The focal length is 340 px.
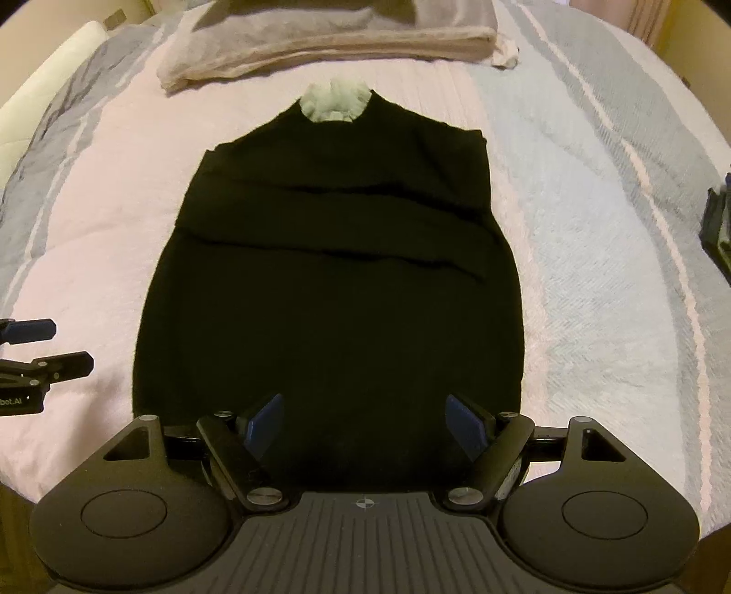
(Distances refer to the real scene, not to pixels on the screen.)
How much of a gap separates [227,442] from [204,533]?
34 mm

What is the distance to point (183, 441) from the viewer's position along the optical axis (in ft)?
0.253

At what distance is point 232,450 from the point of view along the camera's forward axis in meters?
0.073

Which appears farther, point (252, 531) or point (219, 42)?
point (219, 42)

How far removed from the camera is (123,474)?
53 millimetres

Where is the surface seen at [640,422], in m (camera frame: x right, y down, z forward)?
(0.270, 0.107, 0.248)

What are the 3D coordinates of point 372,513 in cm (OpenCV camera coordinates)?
(0.0, 3.5, 5.3)

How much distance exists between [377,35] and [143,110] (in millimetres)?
450

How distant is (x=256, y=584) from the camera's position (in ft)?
0.115

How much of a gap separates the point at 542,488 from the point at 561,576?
23 millimetres

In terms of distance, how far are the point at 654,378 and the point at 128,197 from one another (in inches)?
26.16

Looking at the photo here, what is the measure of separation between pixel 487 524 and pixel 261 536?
0.127ft

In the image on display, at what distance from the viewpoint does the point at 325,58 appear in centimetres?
48.1

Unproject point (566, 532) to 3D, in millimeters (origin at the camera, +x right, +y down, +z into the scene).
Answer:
(34, 37, 43)

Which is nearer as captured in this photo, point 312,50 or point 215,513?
point 215,513

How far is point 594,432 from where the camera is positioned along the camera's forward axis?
0.075 m

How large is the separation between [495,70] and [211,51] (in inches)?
21.23

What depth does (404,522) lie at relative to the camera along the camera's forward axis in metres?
0.051

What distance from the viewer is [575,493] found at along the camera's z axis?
0.172 feet

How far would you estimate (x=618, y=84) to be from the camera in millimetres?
404

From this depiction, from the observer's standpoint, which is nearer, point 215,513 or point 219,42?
point 215,513
